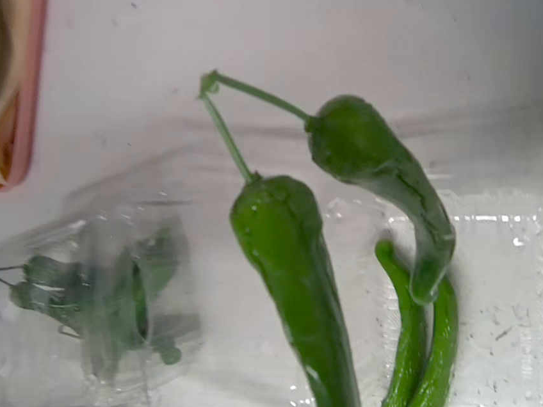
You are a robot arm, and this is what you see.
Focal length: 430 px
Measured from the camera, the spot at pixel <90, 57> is 415 millimetres away.
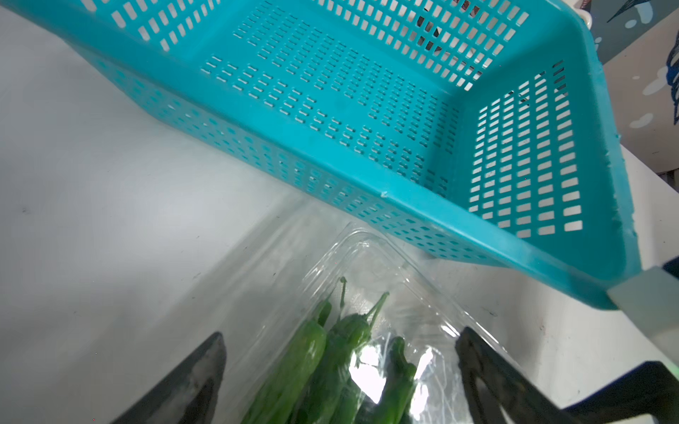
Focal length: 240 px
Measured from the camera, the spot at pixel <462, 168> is 239 millimetres away.
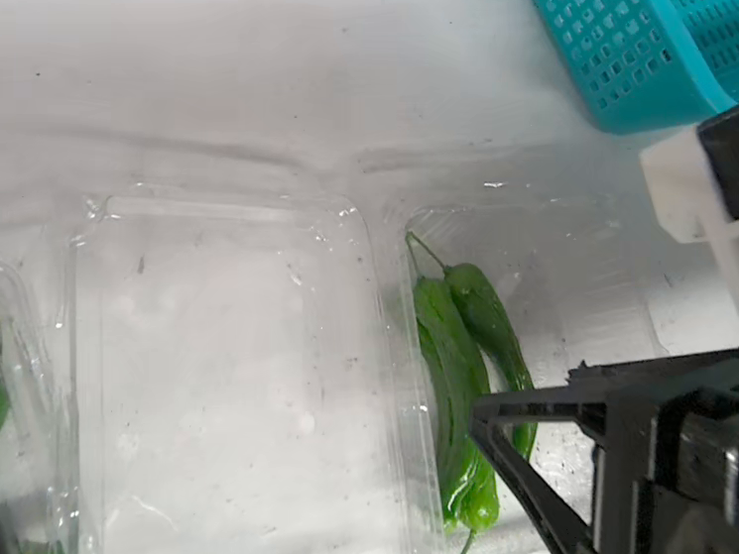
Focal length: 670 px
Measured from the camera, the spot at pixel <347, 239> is 343 millimetres away.
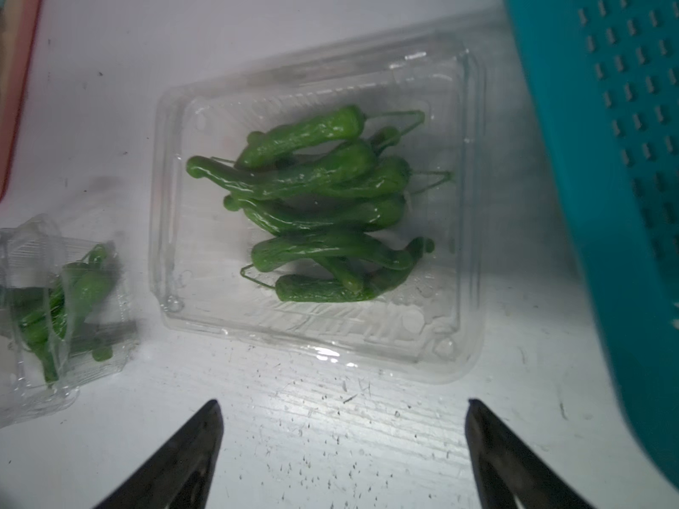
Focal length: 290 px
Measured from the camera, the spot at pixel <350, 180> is 154 millimetres away.
